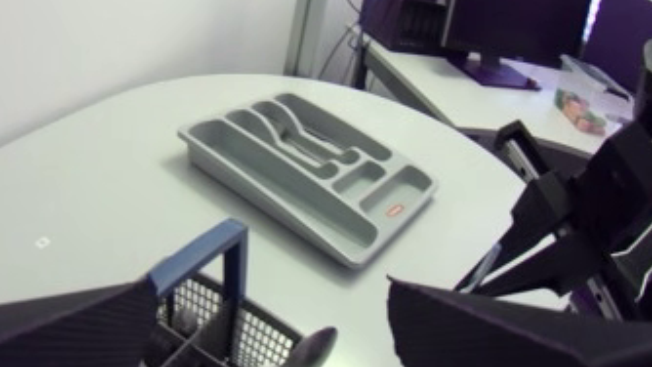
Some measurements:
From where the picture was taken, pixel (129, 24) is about 0.818 m away.
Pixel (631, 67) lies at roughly 1.375 m from the camera.
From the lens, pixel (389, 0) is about 1.383 m away.
